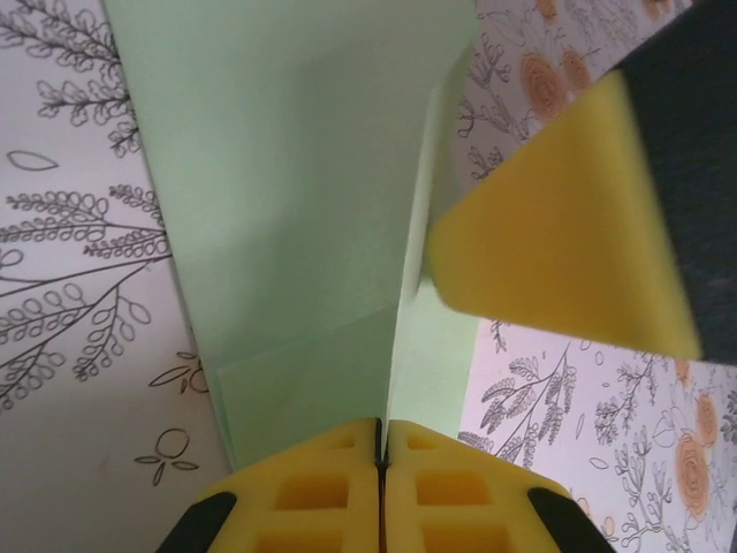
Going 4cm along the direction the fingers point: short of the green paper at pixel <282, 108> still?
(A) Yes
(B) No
A
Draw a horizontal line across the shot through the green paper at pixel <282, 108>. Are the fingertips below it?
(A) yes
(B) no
A
